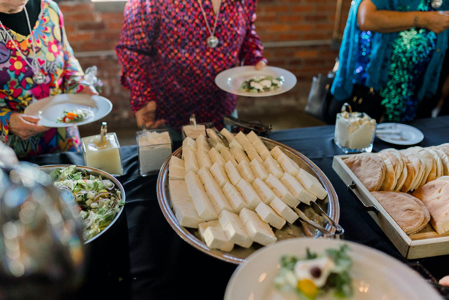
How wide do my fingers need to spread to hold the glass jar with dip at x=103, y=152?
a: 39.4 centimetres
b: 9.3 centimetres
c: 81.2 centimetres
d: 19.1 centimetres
b
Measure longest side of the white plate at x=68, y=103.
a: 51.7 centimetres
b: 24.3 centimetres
b
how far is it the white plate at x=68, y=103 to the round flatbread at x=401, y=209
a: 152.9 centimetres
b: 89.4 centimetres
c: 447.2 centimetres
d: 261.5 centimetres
b
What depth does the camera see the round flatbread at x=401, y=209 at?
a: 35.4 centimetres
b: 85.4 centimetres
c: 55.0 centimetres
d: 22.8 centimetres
b
